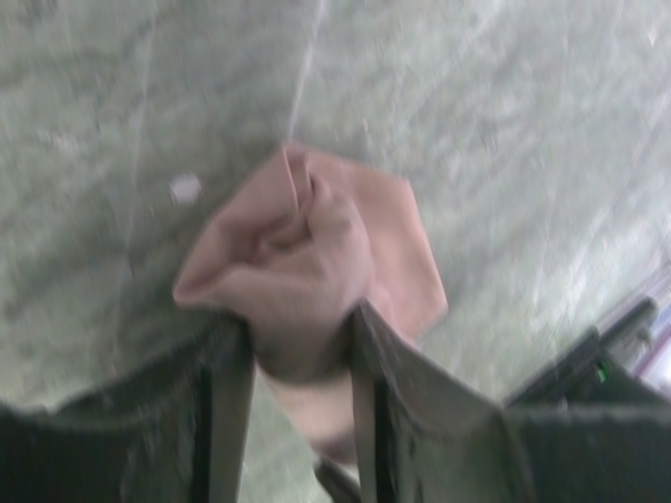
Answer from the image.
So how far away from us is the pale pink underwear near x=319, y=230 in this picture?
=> about 0.138 metres
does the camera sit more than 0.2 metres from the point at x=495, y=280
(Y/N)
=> Y
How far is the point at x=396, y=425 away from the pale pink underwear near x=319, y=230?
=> about 0.076 metres
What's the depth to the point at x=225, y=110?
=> about 0.118 metres
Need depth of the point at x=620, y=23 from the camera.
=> about 0.208 metres
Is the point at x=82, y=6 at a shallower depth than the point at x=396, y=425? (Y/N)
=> N
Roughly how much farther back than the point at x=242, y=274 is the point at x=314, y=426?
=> about 0.030 metres
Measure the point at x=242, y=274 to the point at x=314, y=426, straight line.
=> about 0.058 metres
